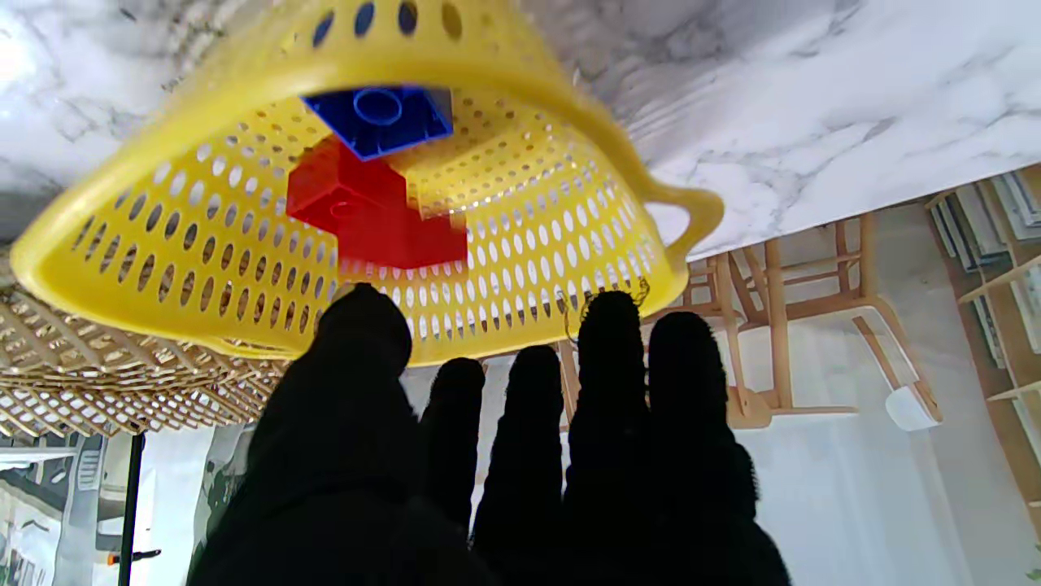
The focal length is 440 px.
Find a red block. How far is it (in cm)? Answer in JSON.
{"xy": [345, 190], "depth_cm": 15.7}
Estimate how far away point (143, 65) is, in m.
0.131
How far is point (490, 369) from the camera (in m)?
0.685
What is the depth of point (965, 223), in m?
0.525
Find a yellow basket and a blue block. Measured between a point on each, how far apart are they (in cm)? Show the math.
Yellow basket: pixel (167, 253), depth ≈ 14.8 cm
Blue block: pixel (385, 119), depth ≈ 12.9 cm
Offset in the image plane ≈ 8.7 cm
Depth offset = 14.8 − 12.9 = 1.9 cm
Distance = √(offset in the image plane² + depth offset²) = √(8.7² + 1.9²) = 8.9 cm
